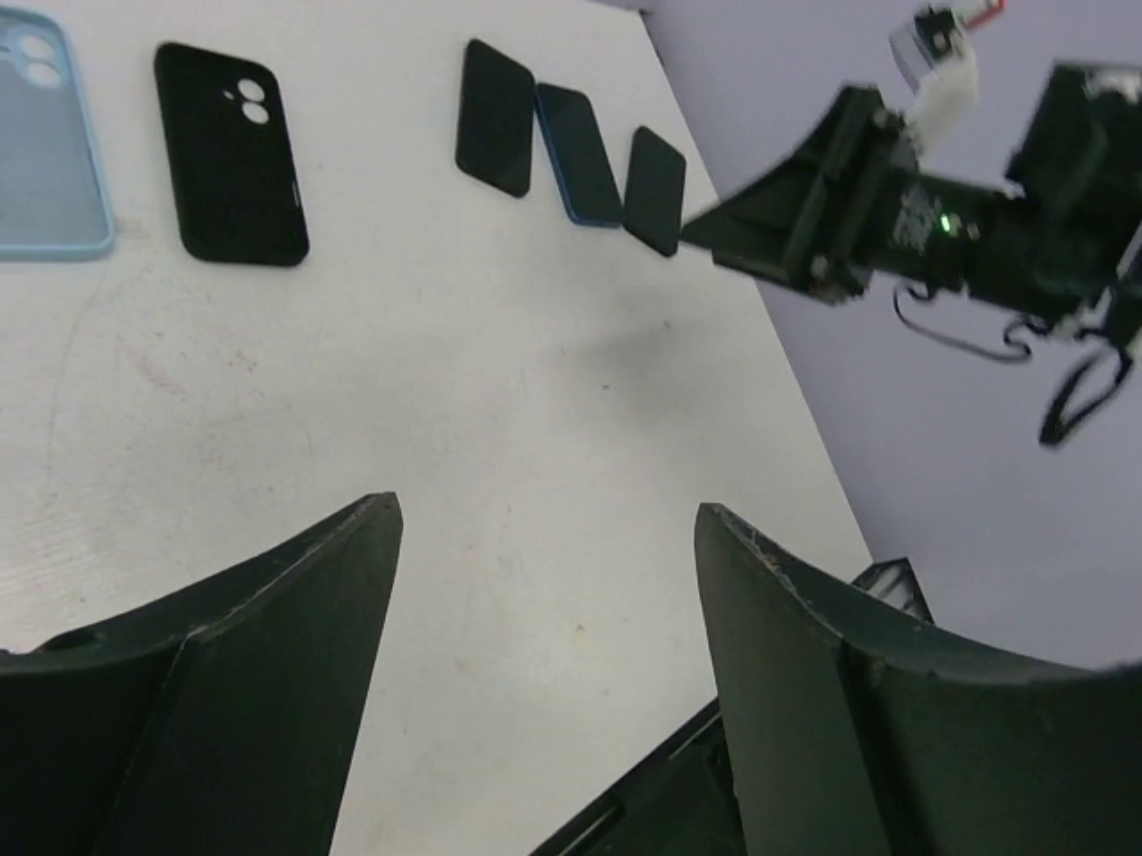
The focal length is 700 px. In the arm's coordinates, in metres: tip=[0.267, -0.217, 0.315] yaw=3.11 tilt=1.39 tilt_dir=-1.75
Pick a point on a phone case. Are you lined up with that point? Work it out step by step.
Phone case: at (220, 102)
Going straight down, the gripper lands at: (213, 661)
Offset right in the image ≈ -0.075 m
Offset up in the image ≈ 0.342 m
Image right, in the arm's axes = (cos(yaw), sin(yaw)) = (cos(3.11), sin(3.11)) = (-1.000, 0.032)
Image up, in the arm's axes = (-sin(yaw), cos(yaw)) = (-0.032, -1.000)
Move = offset right × image right + offset up × image up = -0.075 × (-1.000, 0.032) + 0.342 × (-0.032, -1.000) = (0.064, -0.344) m
Target = tip + move = (0.267, -0.217) + (0.064, -0.344) = (0.331, -0.561) m
Distance to move = √(0.064² + (-0.344)²) = 0.350 m
Lined up (within 0.02 m)? 0.350 ≥ 0.02, so no
